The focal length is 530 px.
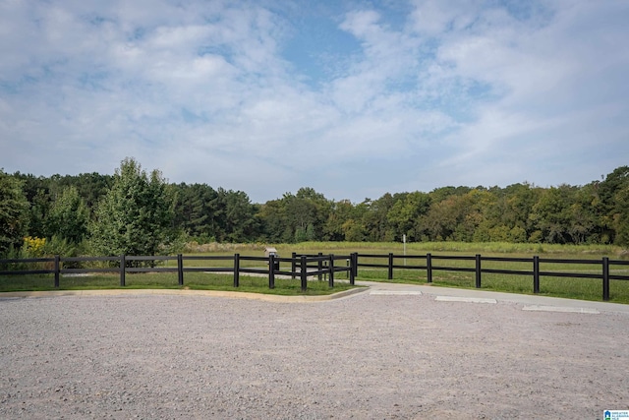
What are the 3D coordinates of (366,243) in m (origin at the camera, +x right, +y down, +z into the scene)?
(7.54, 4.88, 76.75)

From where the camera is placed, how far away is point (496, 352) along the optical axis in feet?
26.9

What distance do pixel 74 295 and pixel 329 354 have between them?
11.5 m

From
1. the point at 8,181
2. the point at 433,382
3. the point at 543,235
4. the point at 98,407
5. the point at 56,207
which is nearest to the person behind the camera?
the point at 98,407

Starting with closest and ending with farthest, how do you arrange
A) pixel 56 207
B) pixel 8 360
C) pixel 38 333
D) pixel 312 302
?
pixel 8 360 → pixel 38 333 → pixel 312 302 → pixel 56 207

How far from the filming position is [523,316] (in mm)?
12133

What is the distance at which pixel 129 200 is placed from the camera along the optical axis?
998 inches

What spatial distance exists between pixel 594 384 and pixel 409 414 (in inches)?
106

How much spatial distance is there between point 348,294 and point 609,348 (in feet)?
28.3

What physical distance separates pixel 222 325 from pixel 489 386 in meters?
6.07

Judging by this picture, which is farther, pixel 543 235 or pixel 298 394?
pixel 543 235

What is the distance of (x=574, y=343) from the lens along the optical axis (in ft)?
29.4

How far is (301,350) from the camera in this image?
8.35 m

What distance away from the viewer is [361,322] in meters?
11.3

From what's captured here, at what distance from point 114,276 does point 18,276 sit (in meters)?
3.92

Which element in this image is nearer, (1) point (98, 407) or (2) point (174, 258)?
(1) point (98, 407)

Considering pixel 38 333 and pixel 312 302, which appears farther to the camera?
pixel 312 302

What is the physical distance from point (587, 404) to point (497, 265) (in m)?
34.8

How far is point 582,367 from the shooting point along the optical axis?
7258mm

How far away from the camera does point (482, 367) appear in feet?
23.7

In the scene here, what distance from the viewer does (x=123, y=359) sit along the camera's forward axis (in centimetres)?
768

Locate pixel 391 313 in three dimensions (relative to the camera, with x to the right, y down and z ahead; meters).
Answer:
(1.85, 2.47, 12.59)

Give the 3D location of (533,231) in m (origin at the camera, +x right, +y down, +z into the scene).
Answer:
(28.97, 2.86, 69.56)
